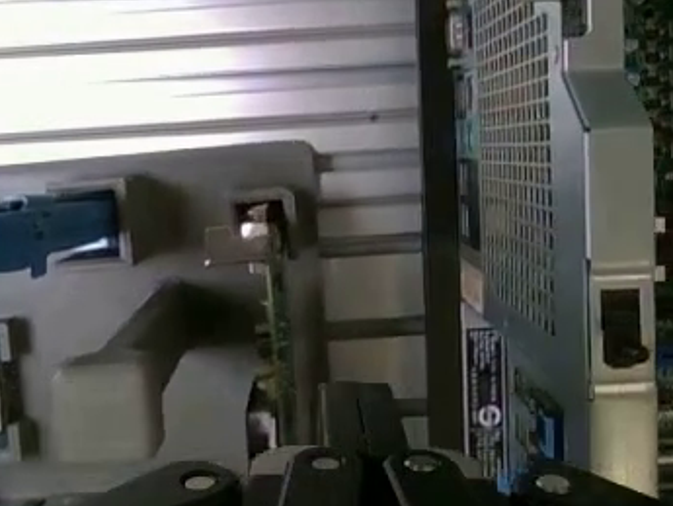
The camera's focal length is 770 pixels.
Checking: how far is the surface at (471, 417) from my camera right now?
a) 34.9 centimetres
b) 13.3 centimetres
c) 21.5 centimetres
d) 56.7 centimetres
a)
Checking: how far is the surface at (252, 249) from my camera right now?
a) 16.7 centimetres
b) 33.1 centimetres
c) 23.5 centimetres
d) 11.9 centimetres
c)
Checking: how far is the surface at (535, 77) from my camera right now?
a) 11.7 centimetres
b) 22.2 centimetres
b)
